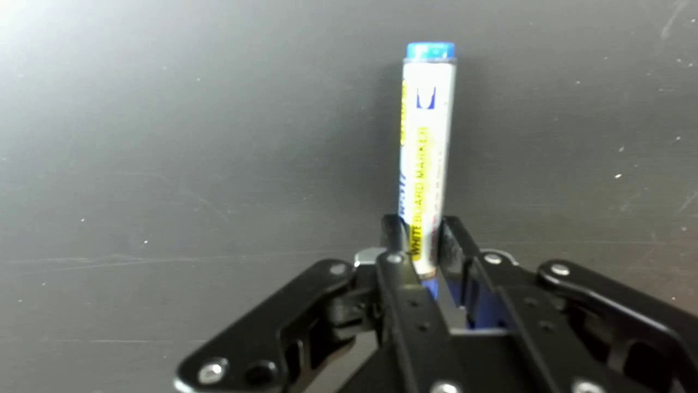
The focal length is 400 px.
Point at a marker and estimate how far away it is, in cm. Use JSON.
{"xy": [429, 60], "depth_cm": 13.9}
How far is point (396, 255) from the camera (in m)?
0.128
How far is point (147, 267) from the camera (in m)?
0.218
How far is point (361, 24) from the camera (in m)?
0.166
